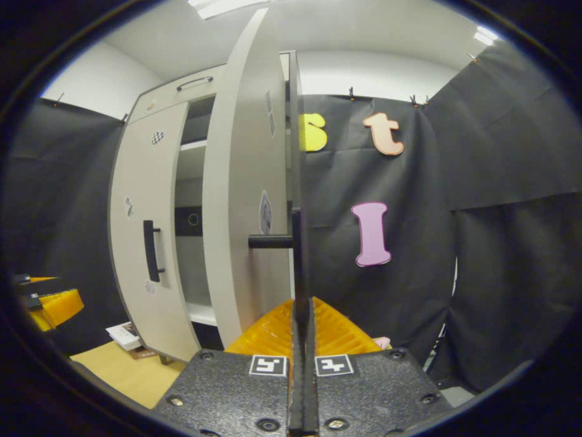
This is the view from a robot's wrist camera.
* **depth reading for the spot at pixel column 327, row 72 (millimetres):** 930
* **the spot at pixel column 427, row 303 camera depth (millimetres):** 775
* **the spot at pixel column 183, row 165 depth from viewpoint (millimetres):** 496
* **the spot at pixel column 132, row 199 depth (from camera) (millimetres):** 384
